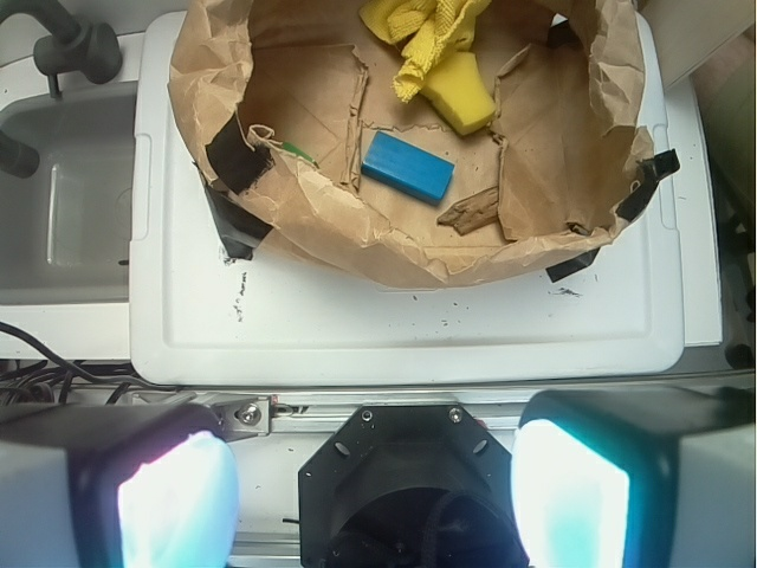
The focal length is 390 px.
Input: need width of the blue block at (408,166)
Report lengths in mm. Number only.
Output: 32
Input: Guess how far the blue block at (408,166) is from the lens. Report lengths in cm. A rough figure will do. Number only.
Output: 27
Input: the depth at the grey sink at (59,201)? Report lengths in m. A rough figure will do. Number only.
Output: 0.39
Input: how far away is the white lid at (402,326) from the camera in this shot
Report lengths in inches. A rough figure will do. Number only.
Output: 11
